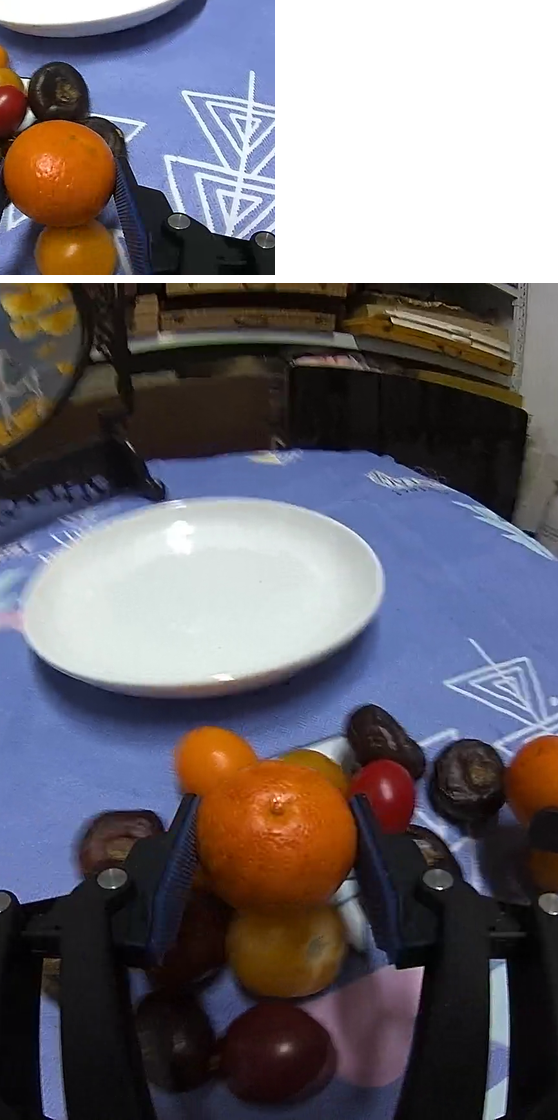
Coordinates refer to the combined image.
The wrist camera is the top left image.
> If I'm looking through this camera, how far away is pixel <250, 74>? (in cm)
20.8 cm.
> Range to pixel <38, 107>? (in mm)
169 mm.
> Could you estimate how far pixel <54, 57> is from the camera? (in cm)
23.2 cm.
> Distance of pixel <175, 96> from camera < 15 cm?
No.
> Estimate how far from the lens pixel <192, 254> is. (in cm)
7.2 cm.
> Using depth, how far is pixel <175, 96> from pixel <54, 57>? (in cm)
10.5 cm.
